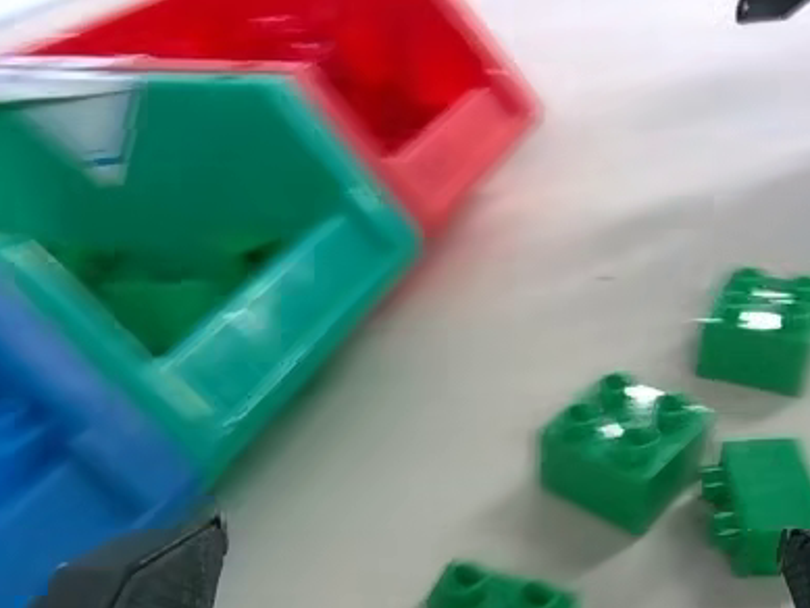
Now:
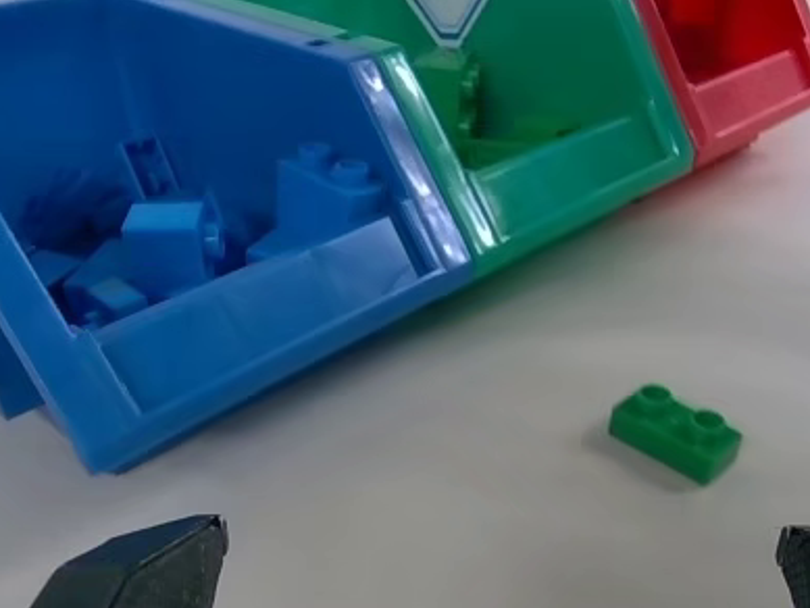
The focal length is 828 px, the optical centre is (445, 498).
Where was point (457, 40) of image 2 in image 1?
[122, 164]
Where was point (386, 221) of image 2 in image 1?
[65, 470]
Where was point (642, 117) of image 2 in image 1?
[353, 213]
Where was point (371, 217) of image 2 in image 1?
[44, 470]
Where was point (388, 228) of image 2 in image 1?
[70, 478]
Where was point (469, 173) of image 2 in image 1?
[165, 361]
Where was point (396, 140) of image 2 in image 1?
[45, 358]
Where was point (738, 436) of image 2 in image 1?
[574, 597]
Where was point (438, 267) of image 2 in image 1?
[155, 501]
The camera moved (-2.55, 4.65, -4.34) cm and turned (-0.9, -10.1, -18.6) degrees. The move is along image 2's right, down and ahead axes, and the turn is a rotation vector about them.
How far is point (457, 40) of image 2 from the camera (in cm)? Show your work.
Same point in image 1: (122, 164)
Lens distortion: small
Corrected for the turn = (122, 164) rotated by (0.9, 10.1, 18.6) degrees = (396, 102)
Disparity in y = 102 - 40 = 62 px
Pixels from centre = 102 - 498 = -396 px
Depth = (focal length · move down - pixels from centre · move ahead) / disparity = (828 · 4.65 - (-396) · (-4.34)) / 62 = (3850.2 - 1718.64) / 62 = 2131.56 / 62 = 34.4 cm
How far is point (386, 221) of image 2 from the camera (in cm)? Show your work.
Same point in image 1: (65, 470)
Lens distortion: small
Corrected for the turn = (65, 470) rotated by (0.9, 10.1, 18.6) degrees = (256, 369)
Disparity in y = 369 - 221 = 148 px
Pixels from centre = 369 - 498 = -129 px
Depth = (focal length · move down - pixels from centre · move ahead) / disparity = (828 · 4.65 - (-129) · (-4.34)) / 148 = (3850.2 - 559.86) / 148 = 3290.34 / 148 = 22.2 cm
